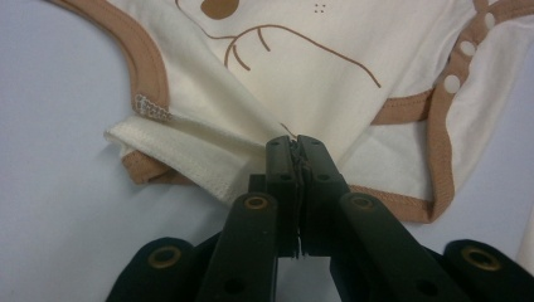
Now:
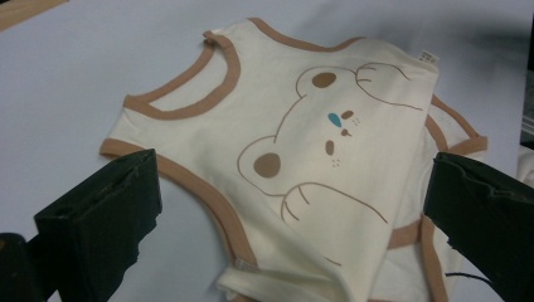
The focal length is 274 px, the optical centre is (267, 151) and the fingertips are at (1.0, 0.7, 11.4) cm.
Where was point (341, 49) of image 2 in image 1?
out of view
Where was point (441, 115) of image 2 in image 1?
out of view
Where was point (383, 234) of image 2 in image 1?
[372, 99]
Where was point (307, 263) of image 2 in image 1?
[250, 123]
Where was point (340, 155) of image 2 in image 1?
[328, 1]
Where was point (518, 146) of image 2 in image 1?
out of view
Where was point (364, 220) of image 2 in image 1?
[346, 79]
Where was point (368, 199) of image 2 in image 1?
[358, 55]
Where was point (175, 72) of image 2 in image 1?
out of view
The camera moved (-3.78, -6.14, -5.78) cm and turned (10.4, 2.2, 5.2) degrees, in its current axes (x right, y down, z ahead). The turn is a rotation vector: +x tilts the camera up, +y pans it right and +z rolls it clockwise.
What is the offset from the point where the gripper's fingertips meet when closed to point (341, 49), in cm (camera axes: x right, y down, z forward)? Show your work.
Match in image 1: out of view, so can't triangulate
Depth ≈ 30.2 cm
Right of the camera ≈ 8.3 cm
Down from the camera ≈ -11.3 cm
From the fingertips = (right, down, depth) - fingertips = (8.3, -11.3, 30.2) - (1.0, 0.7, 11.4) = (7.3, -12.0, 18.8) cm
If I closed now, would that point be between the fingertips? no
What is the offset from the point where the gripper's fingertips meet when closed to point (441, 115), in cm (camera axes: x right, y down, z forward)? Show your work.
Match in image 1: out of view, so can't triangulate
Depth ≈ 25.5 cm
Right of the camera ≈ 16.4 cm
Down from the camera ≈ -3.4 cm
From the fingertips = (right, down, depth) - fingertips = (16.4, -3.4, 25.5) - (1.0, 0.7, 11.4) = (15.4, -4.1, 14.1) cm
If I closed now, would that point be between the fingertips? no
